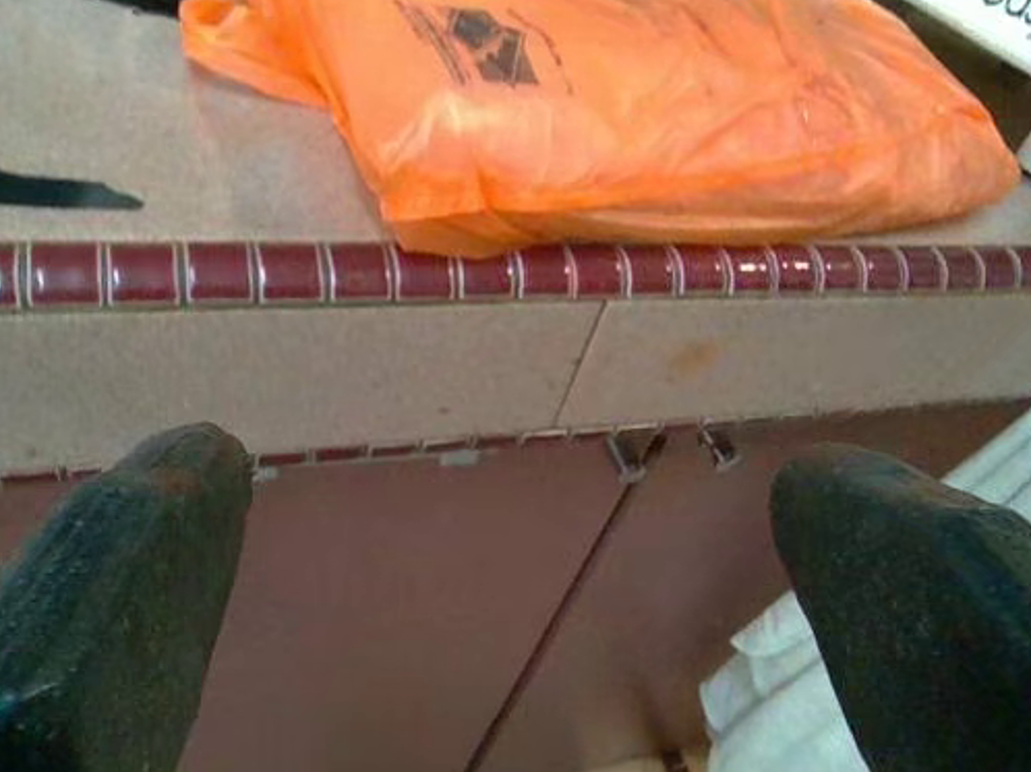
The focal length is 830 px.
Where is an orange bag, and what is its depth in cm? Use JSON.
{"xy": [599, 79], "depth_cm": 25.3}
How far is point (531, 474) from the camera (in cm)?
41.7
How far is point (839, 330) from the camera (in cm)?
32.1
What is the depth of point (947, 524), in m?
0.073
